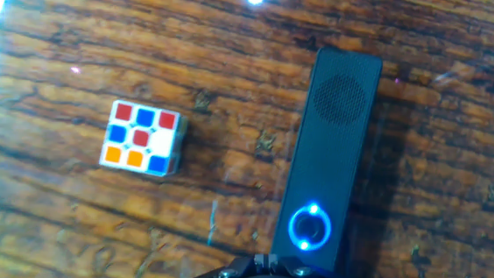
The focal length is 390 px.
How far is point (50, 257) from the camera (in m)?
0.393
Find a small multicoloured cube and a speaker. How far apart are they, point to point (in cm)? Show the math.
Small multicoloured cube: pixel (146, 129), depth ~ 34.4 cm
Speaker: pixel (347, 70), depth ~ 34.9 cm
Difference in the image plane ~ 18.3 cm
Depth difference = 34.9 - 34.4 = 0.5 cm
Total distance = sqrt(difference in the image plane**2 + depth difference**2) = sqrt(18.3**2 + 0.5**2) = 18.3 cm
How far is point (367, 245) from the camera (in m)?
0.411
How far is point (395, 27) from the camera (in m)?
0.412
